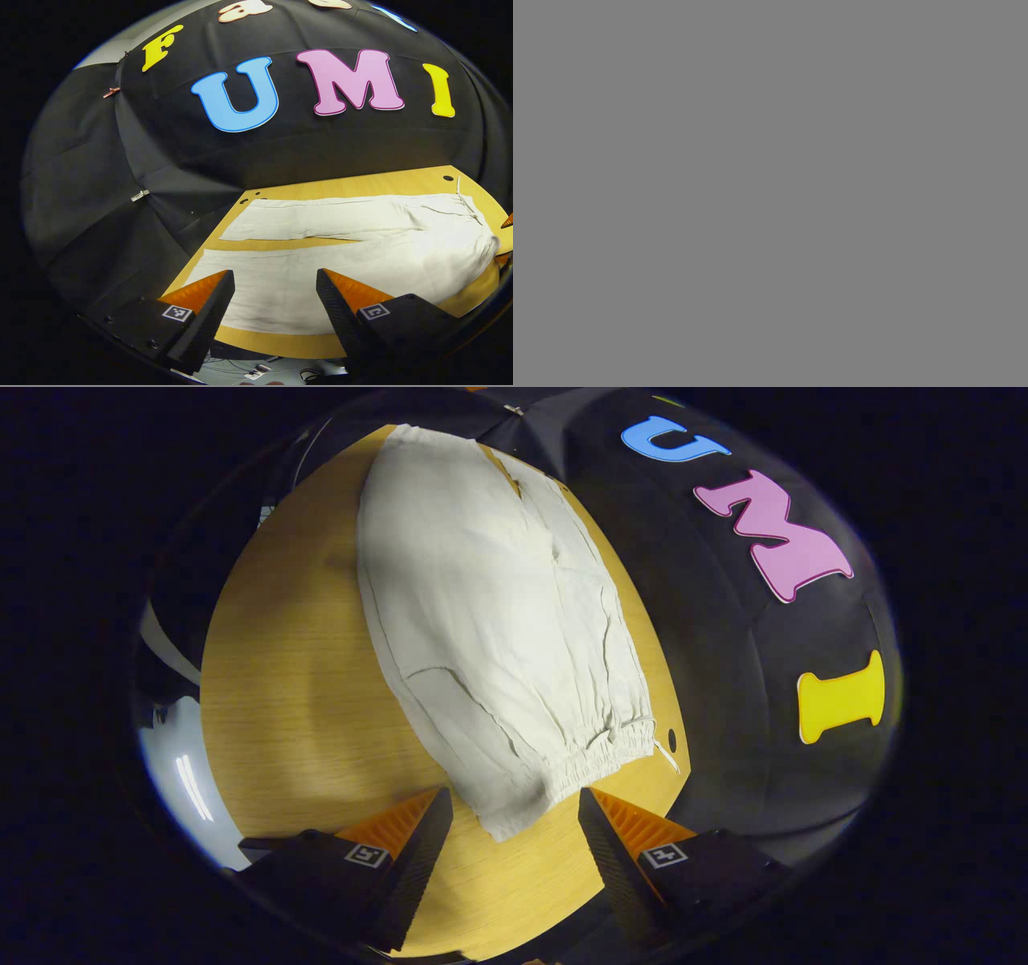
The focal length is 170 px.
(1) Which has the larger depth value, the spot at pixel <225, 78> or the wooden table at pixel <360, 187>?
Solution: wooden table at pixel <360, 187>
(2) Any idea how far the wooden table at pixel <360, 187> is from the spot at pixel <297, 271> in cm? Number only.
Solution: 44.3
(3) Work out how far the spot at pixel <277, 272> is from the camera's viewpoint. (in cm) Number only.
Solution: 35.4
